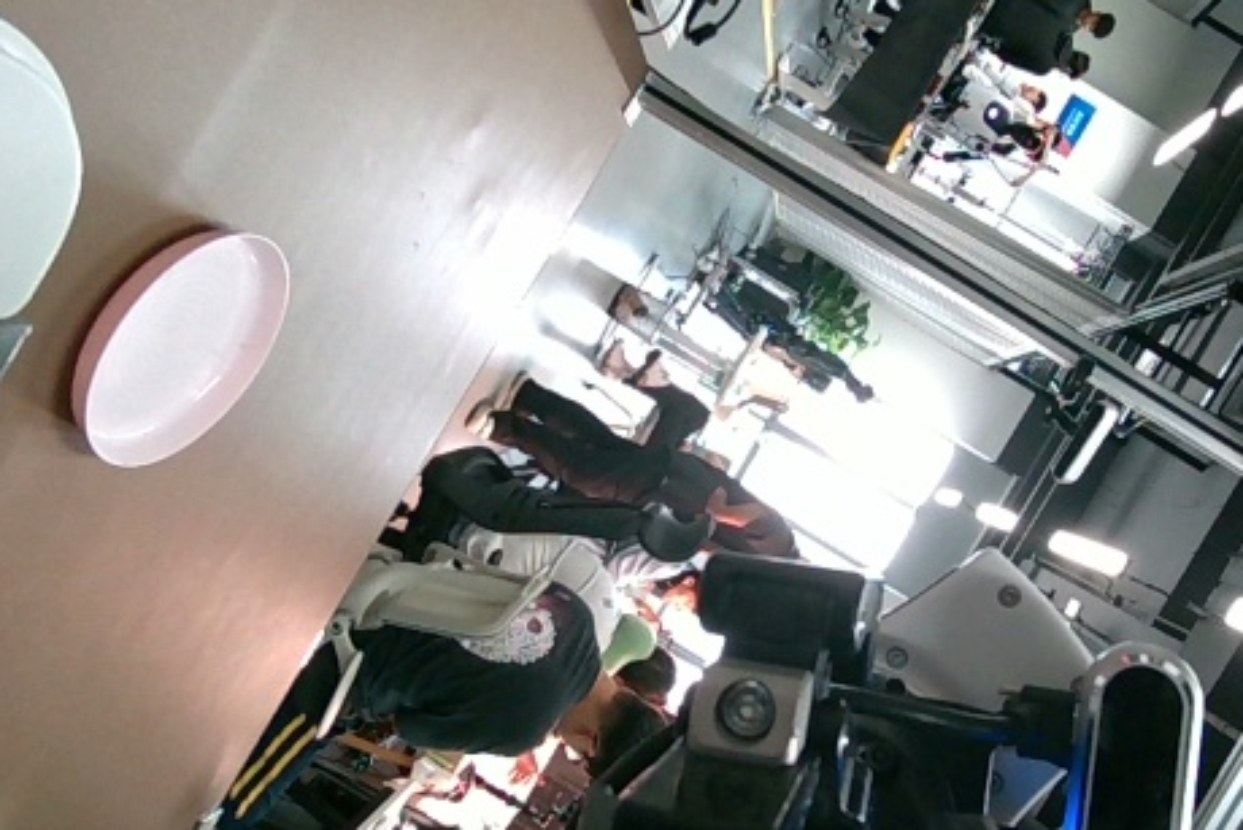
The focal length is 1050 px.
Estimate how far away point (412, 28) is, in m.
0.81
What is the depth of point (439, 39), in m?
0.85
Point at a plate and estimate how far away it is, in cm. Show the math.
Position in the image: (182, 339)
Opposite edges: (89, 444), (269, 242)
Size in the image = sqrt((269 - 89)^2 + (444 - 242)^2) = 271 px
True size ≈ 18.2 cm
Depth = focal length * true size / size in the image = 1050 * 18.2 / 271 = 70.5 cm
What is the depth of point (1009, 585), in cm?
30.3
